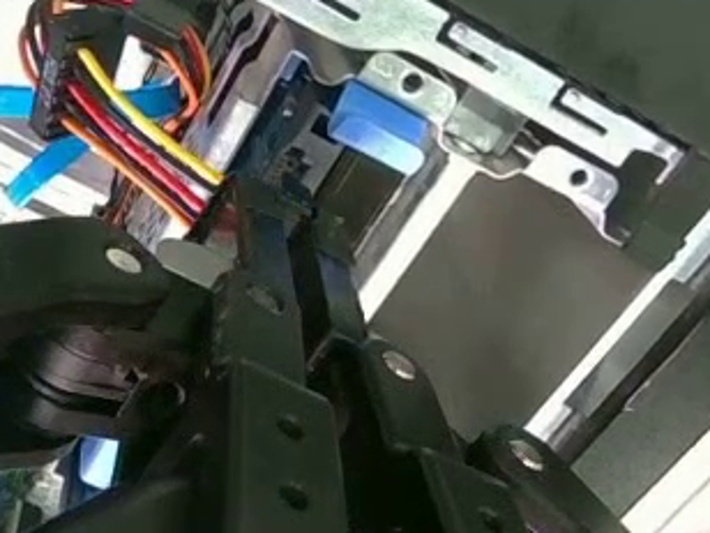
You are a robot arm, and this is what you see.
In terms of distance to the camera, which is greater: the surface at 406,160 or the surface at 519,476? the surface at 406,160
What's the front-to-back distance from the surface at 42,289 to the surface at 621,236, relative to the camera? 72 mm
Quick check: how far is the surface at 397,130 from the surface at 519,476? 63 mm
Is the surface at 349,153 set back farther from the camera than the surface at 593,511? yes
